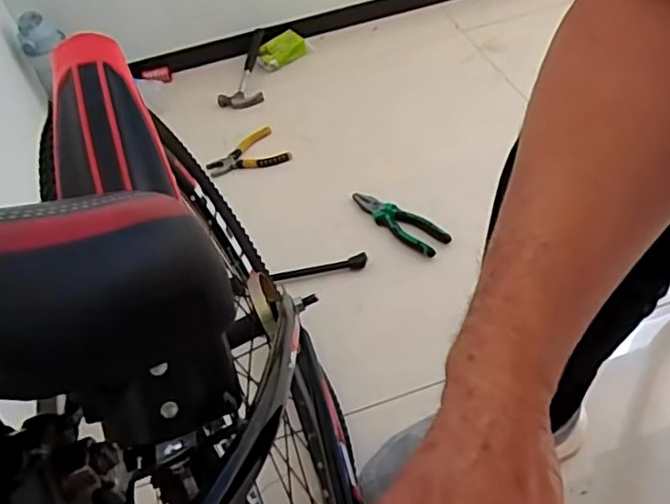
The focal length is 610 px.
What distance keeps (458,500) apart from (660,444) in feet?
2.02

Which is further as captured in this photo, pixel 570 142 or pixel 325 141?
pixel 325 141

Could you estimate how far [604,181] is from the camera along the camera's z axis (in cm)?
27.9

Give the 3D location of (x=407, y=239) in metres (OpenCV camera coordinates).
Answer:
(0.118, -0.020, 0.987)

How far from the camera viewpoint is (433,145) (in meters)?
1.25

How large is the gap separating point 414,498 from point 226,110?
3.595ft

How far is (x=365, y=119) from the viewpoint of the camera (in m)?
1.26

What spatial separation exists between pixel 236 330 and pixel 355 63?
0.90m

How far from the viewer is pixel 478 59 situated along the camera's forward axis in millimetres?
1336

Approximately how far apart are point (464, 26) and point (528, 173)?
1.18 m

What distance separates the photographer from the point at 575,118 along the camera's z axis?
290 millimetres

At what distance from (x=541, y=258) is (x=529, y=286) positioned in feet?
0.05

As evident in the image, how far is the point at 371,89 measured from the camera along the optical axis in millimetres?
1316

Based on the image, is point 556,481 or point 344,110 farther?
point 344,110

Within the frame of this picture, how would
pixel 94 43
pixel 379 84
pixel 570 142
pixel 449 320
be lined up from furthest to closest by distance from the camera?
pixel 379 84
pixel 449 320
pixel 94 43
pixel 570 142

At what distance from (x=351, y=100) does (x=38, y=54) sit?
61.0 cm

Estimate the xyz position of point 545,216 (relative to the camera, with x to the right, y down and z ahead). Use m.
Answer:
(0.098, -0.017, 0.285)

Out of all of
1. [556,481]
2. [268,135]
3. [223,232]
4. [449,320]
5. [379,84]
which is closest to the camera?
[556,481]

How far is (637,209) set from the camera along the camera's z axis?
28.8cm

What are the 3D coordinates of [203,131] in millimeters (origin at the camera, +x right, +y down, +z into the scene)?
(-260, -239, 1199)

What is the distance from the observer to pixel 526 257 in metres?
0.28

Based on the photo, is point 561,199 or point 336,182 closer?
point 561,199

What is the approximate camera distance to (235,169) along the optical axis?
112.5 centimetres
